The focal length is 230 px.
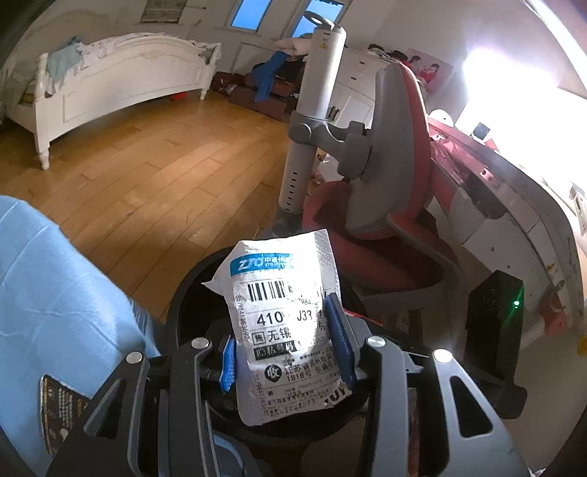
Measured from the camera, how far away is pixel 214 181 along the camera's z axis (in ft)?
3.683

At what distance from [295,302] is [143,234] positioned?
0.868 meters

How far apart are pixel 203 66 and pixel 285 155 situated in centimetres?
139.7

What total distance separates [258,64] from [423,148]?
2.538 metres

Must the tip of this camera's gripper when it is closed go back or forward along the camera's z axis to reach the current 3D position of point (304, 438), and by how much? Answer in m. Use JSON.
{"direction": "forward", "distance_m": 0.044}

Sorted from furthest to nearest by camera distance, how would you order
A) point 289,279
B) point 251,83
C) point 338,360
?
point 251,83, point 289,279, point 338,360

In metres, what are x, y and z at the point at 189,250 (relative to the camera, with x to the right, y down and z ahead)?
(-0.371, 0.016, 0.801)

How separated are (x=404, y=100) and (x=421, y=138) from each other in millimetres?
74

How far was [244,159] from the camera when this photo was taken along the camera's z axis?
1385 mm

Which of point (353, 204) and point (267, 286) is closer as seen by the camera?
point (267, 286)

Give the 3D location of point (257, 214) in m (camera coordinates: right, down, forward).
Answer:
(-0.146, -0.152, 1.073)

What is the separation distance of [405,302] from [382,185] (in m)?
0.263

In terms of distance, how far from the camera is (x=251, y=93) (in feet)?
6.819

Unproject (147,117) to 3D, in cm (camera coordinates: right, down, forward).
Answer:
(-112.6, -102.6, 134.0)

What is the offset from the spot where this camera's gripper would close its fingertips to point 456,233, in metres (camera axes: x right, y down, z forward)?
(0.225, -0.051, 0.108)

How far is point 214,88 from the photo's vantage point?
92.59 inches

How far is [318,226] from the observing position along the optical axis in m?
0.511

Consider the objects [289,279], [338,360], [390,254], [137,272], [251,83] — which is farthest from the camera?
[251,83]

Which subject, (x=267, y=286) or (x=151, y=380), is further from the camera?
(x=267, y=286)

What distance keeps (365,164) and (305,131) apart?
0.160 metres

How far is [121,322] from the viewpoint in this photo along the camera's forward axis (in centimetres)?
10.0

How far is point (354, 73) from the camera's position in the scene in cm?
155.3

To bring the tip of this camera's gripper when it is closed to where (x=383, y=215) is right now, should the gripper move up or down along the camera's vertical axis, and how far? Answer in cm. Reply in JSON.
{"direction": "up", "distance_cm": 9.2}

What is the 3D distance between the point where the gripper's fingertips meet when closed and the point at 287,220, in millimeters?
550

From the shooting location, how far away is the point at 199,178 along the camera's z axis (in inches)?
43.08

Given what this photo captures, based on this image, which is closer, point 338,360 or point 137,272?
point 338,360

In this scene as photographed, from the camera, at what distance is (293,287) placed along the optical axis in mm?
102
